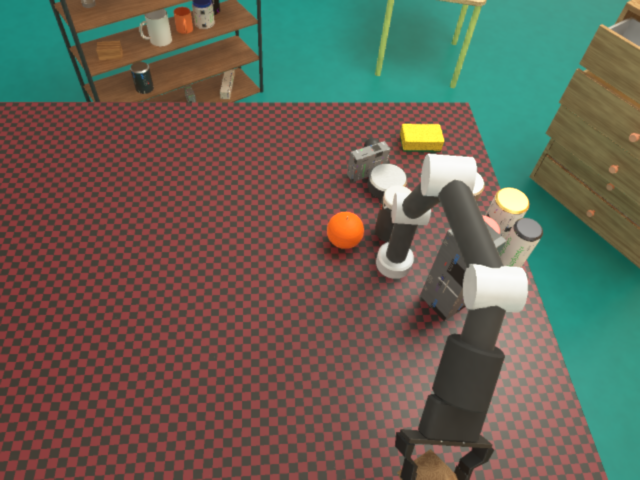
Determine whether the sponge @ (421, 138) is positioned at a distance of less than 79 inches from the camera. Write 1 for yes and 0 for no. 1
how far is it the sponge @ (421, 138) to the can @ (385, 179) 6.5 inches
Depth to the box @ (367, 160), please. 45.0 inches
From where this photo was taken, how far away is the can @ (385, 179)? 45.0 inches
